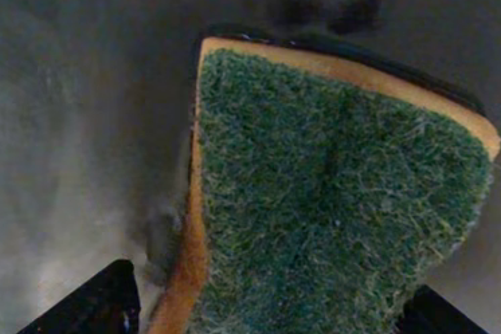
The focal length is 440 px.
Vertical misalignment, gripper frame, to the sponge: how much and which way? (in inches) Seen from the wrist camera, the sponge sits off the gripper axis vertically, at 1.3in up.
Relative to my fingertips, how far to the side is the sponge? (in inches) For the fingers to line up with the sponge, the hand should shift 0.6in right.
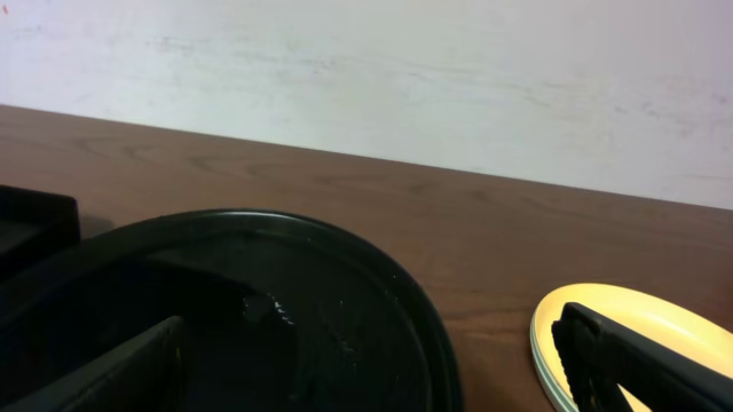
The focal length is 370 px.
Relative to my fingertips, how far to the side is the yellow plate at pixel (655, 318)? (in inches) For the fingers to line up with the yellow plate, the hand should shift 10.1in right.
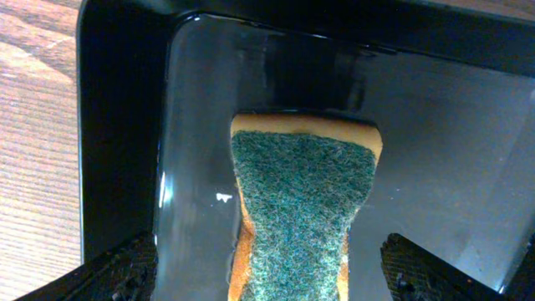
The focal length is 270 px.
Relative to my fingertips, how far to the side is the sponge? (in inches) For the fingers to line up with the sponge, the hand should shift 0.5in right.
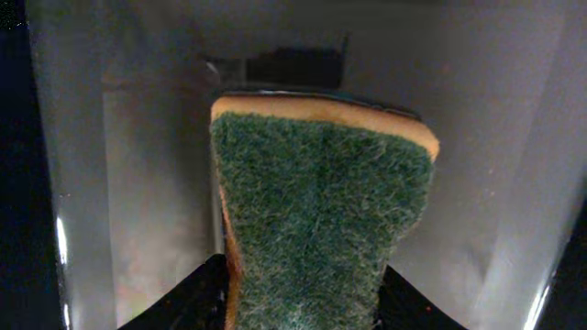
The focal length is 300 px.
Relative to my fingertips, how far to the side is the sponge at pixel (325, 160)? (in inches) For the fingers to line up with the sponge, the hand should shift 0.3in right.
